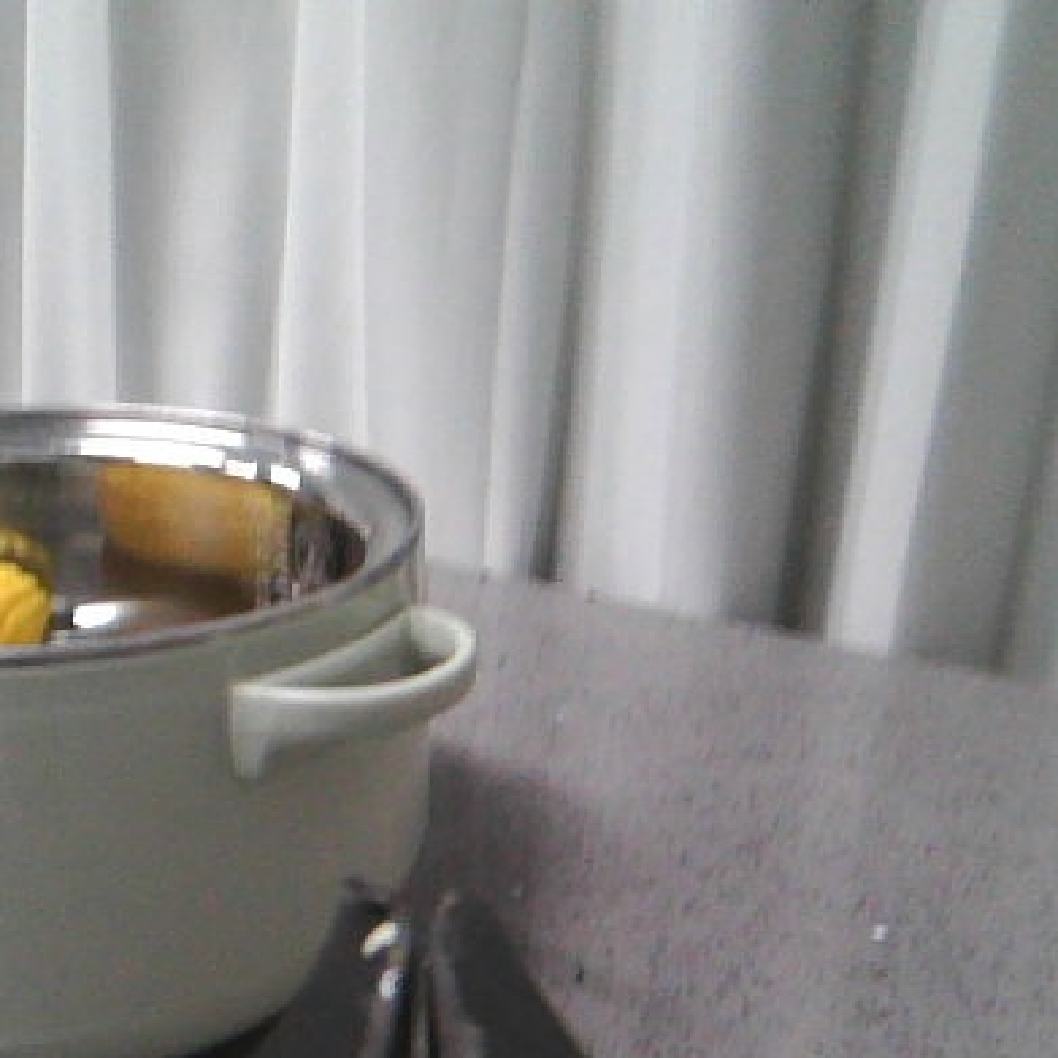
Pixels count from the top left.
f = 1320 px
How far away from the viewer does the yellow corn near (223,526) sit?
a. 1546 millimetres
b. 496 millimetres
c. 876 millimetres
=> b. 496 millimetres
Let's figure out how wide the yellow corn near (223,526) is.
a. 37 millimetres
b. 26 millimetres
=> a. 37 millimetres
